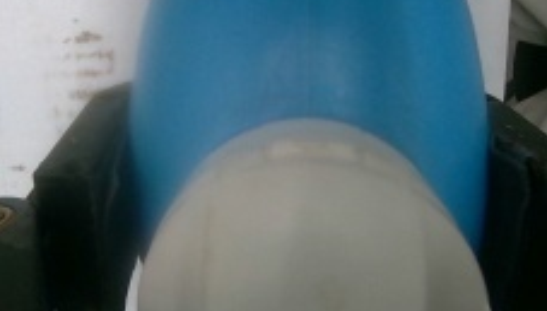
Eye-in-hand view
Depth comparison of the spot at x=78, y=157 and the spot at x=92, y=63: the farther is the spot at x=92, y=63.
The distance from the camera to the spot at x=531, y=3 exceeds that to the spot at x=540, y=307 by 34.1 cm.
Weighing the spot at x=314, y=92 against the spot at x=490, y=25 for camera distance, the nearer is the spot at x=314, y=92.
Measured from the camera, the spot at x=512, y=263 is 7.8 cm away.
